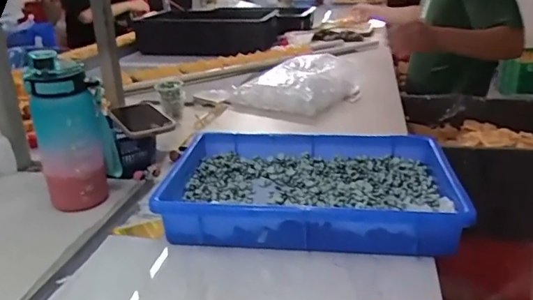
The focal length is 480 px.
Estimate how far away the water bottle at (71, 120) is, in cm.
65.2
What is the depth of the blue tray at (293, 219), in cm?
64.5
